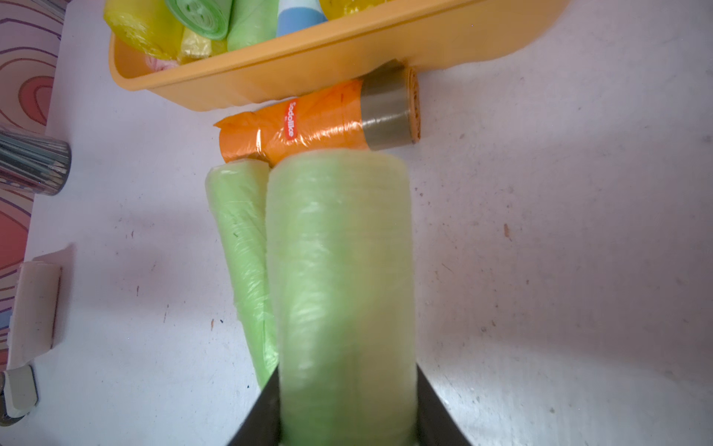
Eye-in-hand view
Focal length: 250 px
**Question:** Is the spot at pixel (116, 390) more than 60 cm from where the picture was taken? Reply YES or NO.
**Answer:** NO

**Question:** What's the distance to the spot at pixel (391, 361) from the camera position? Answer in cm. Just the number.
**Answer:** 7.2

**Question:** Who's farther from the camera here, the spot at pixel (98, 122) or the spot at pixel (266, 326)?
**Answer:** spot at pixel (98, 122)

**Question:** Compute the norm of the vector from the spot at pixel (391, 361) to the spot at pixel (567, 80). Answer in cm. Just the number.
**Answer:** 17.9

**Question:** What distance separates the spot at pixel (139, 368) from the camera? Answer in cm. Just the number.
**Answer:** 26.7

